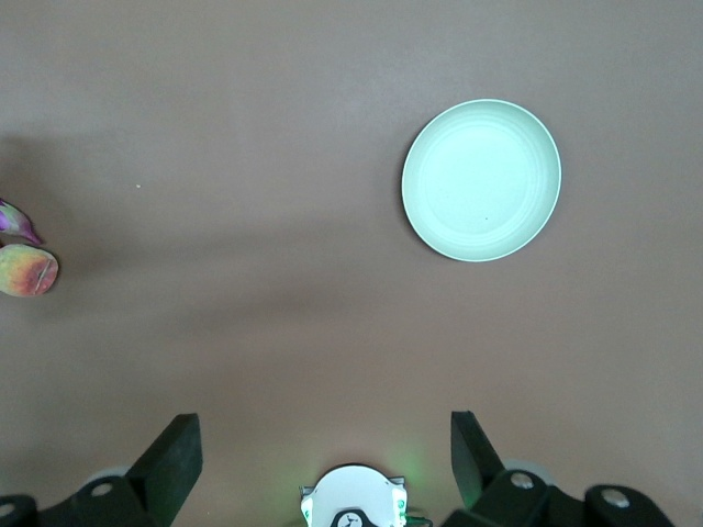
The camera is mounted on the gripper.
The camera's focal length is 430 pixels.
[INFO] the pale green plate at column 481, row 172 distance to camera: 606 mm.
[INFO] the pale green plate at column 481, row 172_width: 221 mm.
